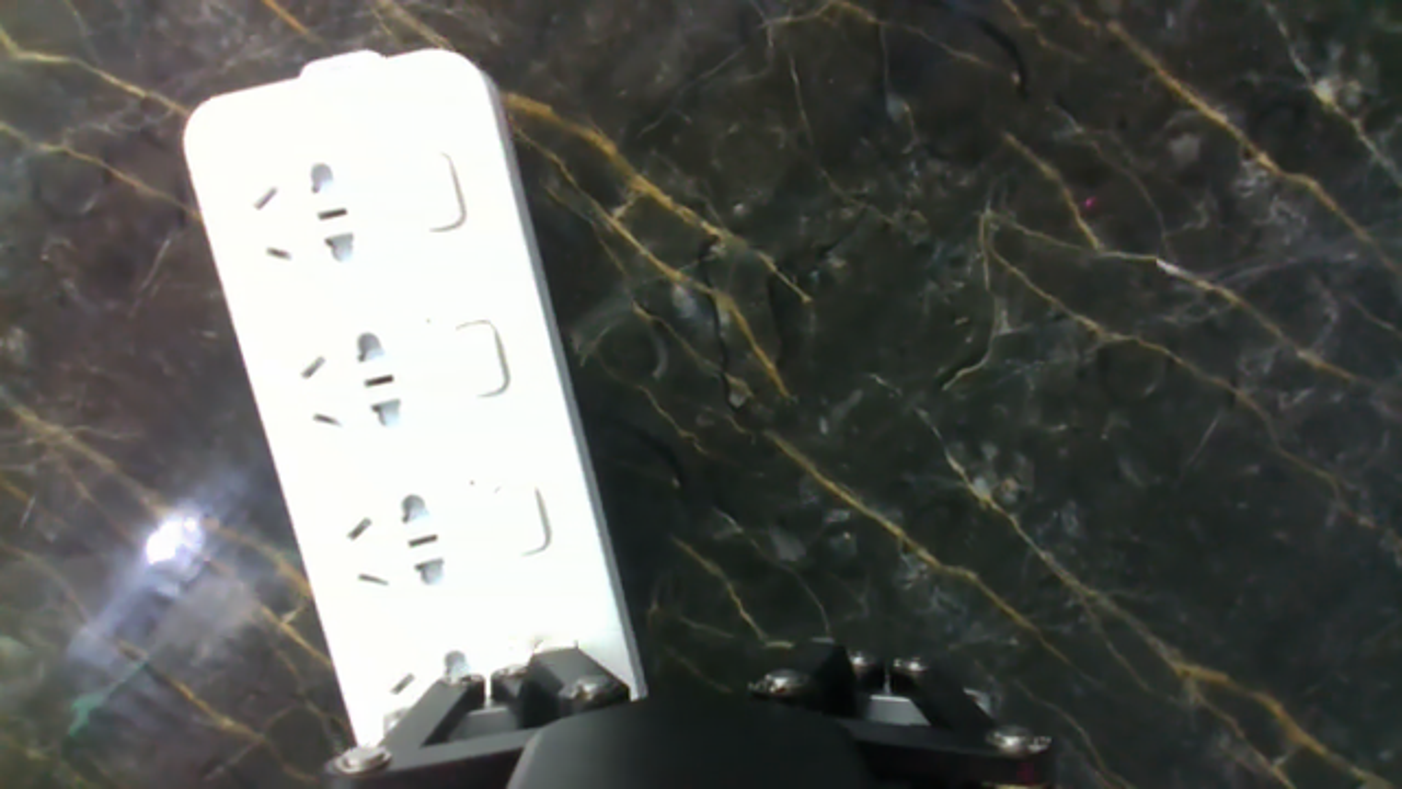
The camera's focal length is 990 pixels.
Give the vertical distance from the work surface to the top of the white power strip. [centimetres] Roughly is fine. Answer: Roughly 4 centimetres
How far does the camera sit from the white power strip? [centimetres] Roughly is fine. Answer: Roughly 24 centimetres
